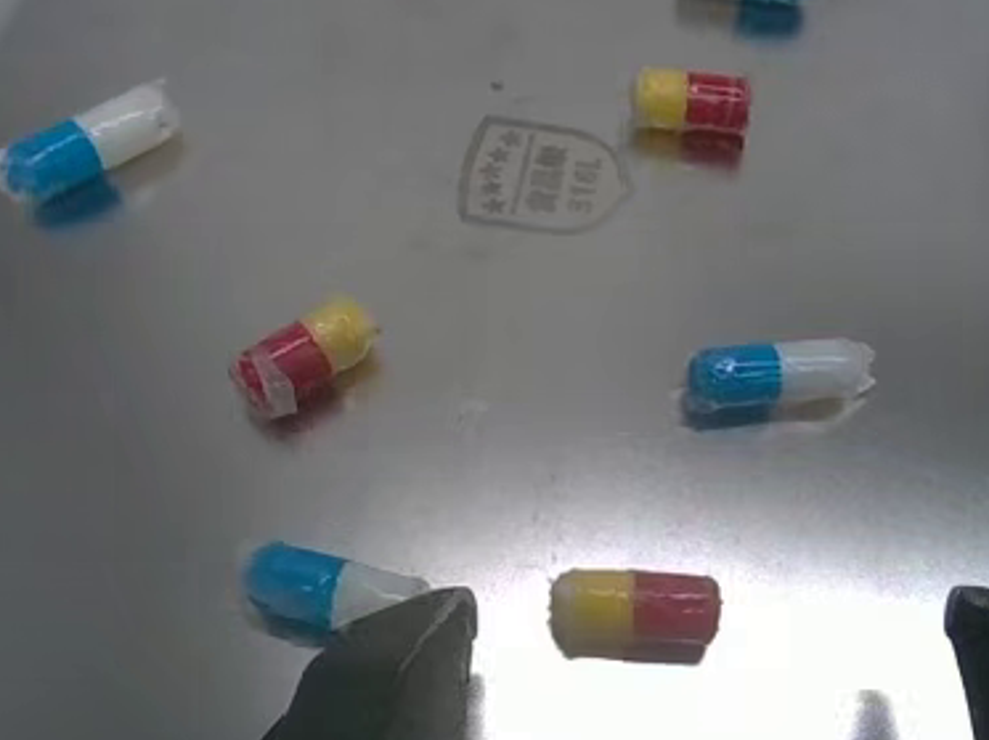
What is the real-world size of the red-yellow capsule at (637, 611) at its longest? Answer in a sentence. A ruler laid along the red-yellow capsule at (637, 611) would read about 18 millimetres.
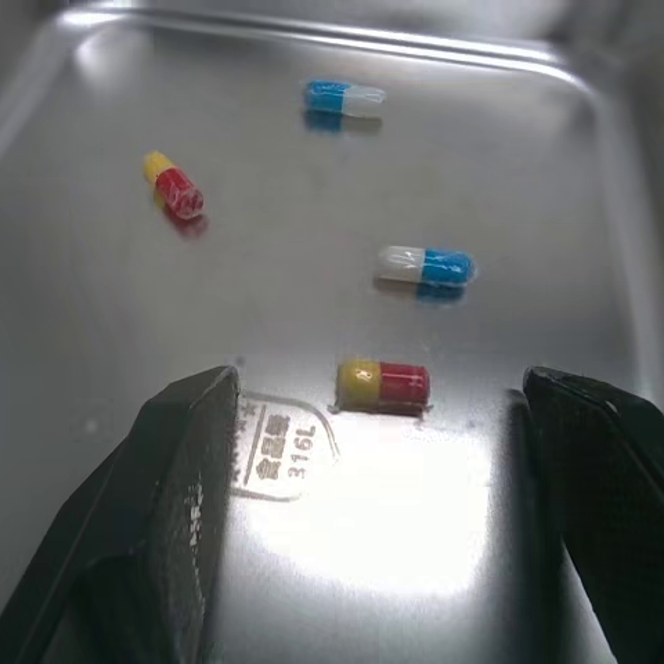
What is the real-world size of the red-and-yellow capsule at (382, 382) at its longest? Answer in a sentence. A ruler laid along the red-and-yellow capsule at (382, 382) would read about 17 millimetres.
